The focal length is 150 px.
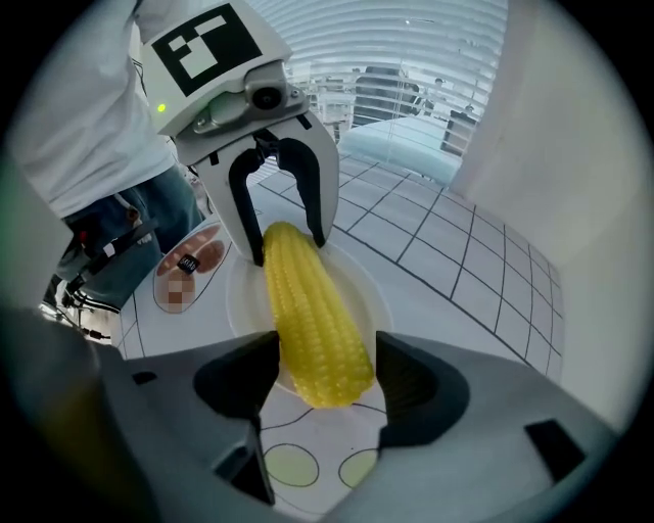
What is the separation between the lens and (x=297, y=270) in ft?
0.34

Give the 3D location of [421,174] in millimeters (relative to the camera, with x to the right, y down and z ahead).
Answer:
(217, -196, 294)

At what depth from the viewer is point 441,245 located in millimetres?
168

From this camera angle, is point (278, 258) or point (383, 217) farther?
point (383, 217)

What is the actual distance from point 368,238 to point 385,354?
0.436 ft

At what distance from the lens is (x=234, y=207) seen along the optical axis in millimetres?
105

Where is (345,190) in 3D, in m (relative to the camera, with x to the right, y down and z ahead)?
(0.030, -0.110, 0.230)

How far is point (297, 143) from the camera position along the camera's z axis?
0.333ft

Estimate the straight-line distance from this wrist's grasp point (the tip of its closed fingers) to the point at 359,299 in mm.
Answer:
48

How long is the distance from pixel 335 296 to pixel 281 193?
208 mm

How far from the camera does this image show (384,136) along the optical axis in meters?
0.30

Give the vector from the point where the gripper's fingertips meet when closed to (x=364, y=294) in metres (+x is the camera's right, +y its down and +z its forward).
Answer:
(0.041, -0.022, 0.027)

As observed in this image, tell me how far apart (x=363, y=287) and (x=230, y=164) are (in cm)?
14.8

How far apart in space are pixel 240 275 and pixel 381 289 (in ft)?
0.48

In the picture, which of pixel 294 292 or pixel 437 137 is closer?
pixel 294 292

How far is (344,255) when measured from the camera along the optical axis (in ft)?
0.52

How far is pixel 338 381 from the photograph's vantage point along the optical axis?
0.216ft

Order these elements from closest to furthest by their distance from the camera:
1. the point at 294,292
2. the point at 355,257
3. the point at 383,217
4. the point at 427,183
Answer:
the point at 294,292 → the point at 355,257 → the point at 383,217 → the point at 427,183

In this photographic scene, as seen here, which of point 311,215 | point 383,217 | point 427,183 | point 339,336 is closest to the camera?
point 339,336

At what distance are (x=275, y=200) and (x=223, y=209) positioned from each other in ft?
0.44

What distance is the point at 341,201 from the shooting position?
0.709 ft

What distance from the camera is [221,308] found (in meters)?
0.14

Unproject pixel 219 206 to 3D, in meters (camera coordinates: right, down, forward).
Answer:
(-0.083, -0.041, 0.102)

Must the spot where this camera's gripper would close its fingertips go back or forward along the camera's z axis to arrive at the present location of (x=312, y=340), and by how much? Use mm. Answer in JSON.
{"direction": "back", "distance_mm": 31}

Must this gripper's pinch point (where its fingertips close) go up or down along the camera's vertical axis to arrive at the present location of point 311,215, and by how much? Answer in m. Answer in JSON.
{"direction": "up", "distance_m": 0.093}

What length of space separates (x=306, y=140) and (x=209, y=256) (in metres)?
0.18

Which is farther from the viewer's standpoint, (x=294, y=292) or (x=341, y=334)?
(x=294, y=292)
